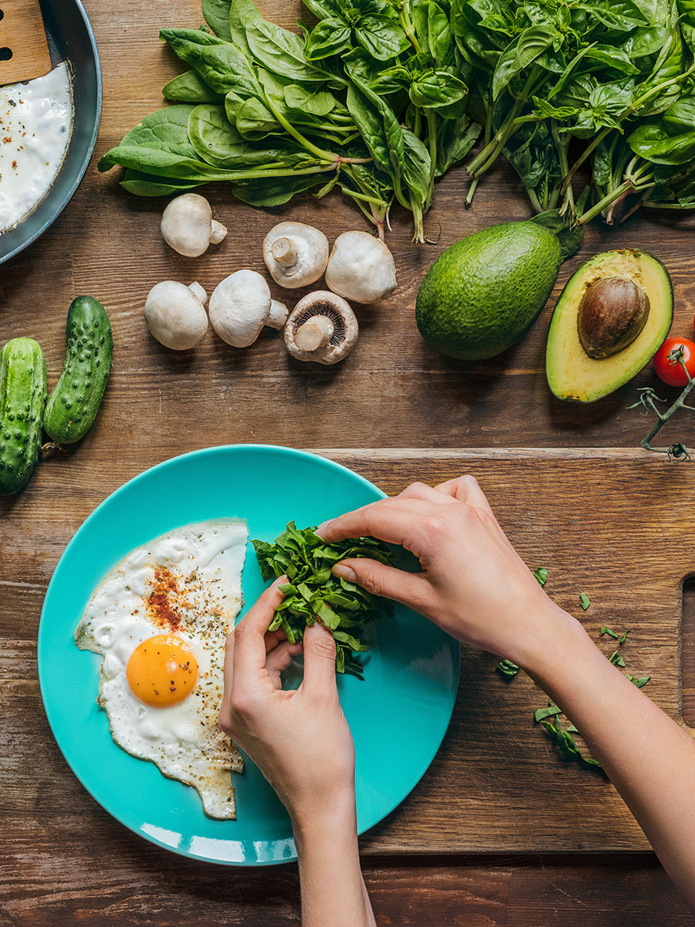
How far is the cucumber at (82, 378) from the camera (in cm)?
78.5
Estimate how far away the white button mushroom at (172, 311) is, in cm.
78.2
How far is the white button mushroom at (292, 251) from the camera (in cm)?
78.8
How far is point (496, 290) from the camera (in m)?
0.74
